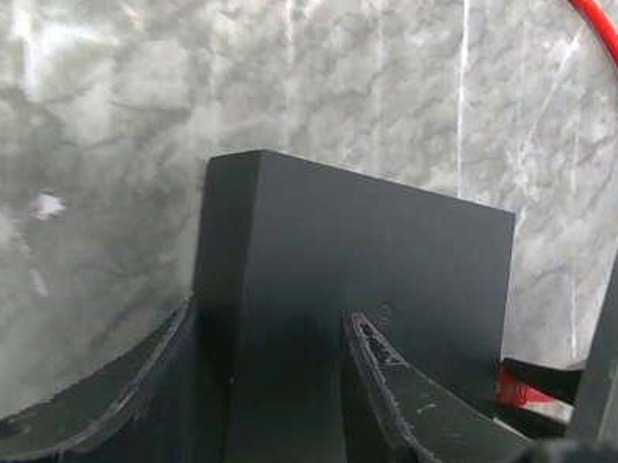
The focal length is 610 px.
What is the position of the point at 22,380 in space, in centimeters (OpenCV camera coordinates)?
(-6.5, 3.4, 13.6)

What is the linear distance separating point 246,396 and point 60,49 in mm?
90

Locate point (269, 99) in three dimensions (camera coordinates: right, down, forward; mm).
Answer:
(-11, -37, 173)

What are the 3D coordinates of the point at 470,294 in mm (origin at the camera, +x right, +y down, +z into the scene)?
(48, 19, 183)

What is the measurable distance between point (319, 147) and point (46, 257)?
0.274 ft

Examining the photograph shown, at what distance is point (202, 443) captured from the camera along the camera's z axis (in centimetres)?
14.0

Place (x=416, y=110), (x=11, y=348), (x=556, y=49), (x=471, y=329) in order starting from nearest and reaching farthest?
(x=11, y=348)
(x=471, y=329)
(x=416, y=110)
(x=556, y=49)

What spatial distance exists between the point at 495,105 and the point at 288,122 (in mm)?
95

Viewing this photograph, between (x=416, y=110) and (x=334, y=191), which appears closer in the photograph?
(x=334, y=191)

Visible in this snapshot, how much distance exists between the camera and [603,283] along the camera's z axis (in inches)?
11.01

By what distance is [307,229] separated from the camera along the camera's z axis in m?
0.15

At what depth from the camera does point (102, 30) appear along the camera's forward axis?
14.5 cm

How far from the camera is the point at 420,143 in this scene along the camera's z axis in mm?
208

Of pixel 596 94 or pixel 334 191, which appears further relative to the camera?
pixel 596 94

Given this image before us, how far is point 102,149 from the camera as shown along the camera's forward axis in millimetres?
146

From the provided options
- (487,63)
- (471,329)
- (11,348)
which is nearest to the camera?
(11,348)

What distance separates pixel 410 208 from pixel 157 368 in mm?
92

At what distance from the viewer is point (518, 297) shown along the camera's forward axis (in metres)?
0.24

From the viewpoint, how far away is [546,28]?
0.820 ft

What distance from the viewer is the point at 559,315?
259 mm

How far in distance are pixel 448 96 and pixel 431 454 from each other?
170mm

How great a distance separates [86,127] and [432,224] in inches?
3.76

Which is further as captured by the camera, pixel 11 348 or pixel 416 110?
pixel 416 110
